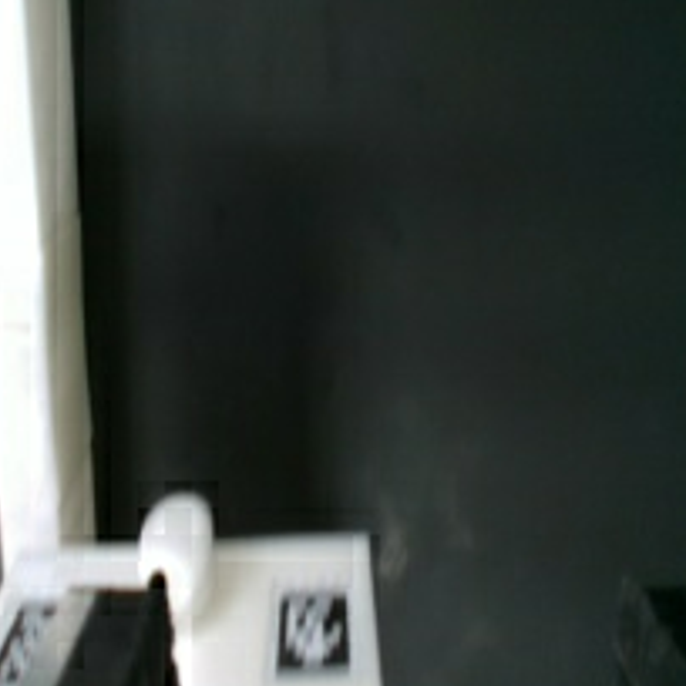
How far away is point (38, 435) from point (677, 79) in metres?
0.243

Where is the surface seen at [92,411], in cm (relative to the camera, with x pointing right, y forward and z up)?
(-10.0, 21.5, -1.5)

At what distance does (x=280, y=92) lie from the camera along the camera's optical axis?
0.194 meters

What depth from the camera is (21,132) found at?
16.5 centimetres

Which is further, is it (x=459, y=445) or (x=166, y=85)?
(x=459, y=445)

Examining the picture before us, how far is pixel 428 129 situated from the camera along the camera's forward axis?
19.9 cm

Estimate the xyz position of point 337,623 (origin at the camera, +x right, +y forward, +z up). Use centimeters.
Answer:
(-0.1, 14.1, -4.2)

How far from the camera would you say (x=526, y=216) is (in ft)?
0.678

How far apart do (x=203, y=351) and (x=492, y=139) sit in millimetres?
122

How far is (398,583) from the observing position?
0.779 ft

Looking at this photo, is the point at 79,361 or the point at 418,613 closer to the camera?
the point at 79,361

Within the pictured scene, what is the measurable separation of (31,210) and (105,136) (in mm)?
34

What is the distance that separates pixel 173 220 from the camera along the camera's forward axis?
202mm

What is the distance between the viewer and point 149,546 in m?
0.135

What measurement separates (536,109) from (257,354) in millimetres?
120

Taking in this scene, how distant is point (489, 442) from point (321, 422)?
72 millimetres

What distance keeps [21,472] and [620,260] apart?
228 millimetres

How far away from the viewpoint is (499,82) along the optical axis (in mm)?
196

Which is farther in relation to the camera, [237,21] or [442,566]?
[442,566]

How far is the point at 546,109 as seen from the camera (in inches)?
7.83

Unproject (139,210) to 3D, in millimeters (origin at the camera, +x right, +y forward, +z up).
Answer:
(-76, 201, 28)
